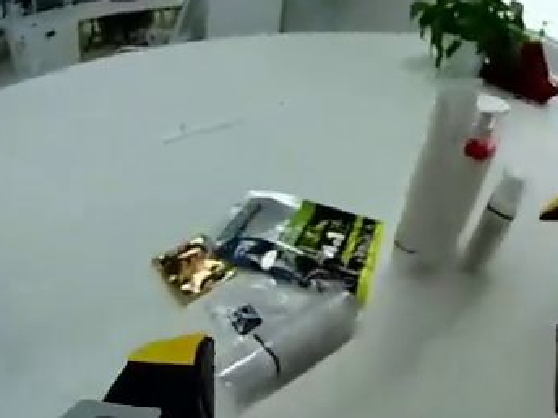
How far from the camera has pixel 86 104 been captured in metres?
0.600

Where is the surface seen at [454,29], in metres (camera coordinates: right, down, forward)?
(0.482, -0.518, 0.793)

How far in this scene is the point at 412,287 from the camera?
0.299 m

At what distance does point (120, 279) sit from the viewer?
0.300m

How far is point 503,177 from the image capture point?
243mm

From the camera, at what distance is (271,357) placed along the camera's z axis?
0.222m

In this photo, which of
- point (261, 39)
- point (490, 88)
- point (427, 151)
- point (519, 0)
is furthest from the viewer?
point (519, 0)

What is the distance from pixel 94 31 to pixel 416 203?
336.4cm

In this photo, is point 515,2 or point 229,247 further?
point 515,2

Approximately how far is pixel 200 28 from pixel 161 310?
2.900 meters

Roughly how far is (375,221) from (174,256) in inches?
8.52

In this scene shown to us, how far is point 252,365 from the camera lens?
0.220 meters

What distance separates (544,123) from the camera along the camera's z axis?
65.7 cm

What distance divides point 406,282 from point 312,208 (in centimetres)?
13.4

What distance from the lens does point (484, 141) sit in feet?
0.823

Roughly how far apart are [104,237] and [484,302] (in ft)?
1.281

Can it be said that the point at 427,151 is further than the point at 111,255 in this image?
No

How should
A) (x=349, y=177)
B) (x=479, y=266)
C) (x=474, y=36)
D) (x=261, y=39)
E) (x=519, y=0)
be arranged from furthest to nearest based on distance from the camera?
(x=519, y=0) → (x=261, y=39) → (x=474, y=36) → (x=349, y=177) → (x=479, y=266)

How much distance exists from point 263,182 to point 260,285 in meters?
0.158

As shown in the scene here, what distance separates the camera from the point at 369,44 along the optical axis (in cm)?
112.4

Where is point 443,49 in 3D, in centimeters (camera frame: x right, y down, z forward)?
(46.0, -46.7, 83.5)

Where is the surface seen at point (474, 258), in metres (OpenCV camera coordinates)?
(0.186, 0.053, 0.292)

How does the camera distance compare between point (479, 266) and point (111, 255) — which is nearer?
point (479, 266)
